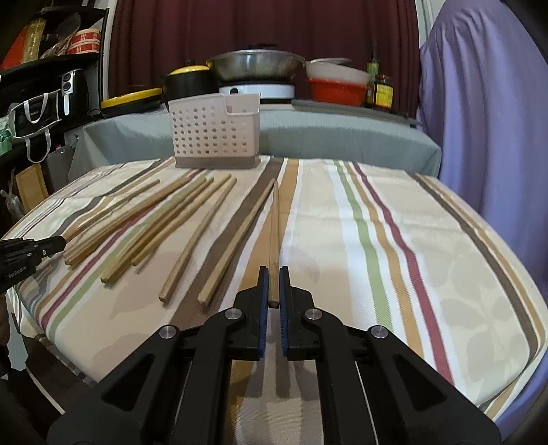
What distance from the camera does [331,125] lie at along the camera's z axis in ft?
1.560

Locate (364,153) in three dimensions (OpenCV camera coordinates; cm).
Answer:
(22.9, -17.2, 48.9)

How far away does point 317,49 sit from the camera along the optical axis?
2.451ft

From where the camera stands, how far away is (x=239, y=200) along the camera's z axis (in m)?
0.276

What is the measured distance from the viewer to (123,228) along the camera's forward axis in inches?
8.34

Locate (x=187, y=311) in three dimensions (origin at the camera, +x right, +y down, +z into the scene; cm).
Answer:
(-6.2, 6.4, 13.0)

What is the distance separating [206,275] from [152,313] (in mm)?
55

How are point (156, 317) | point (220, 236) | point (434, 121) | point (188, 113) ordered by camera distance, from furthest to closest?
point (434, 121), point (188, 113), point (220, 236), point (156, 317)

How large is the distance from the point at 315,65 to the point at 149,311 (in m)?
0.678

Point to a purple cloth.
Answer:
(480, 119)

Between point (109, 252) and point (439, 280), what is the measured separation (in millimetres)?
332

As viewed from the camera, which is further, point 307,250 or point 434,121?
point 434,121

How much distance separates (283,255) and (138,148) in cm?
65.6

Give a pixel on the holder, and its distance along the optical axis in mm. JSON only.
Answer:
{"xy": [214, 134], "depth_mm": 361}

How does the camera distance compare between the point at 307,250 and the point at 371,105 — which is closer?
the point at 307,250

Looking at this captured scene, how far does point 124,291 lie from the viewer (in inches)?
5.37

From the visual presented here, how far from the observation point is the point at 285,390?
86 millimetres

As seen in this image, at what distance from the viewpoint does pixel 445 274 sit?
151 millimetres

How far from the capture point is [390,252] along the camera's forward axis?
0.601ft
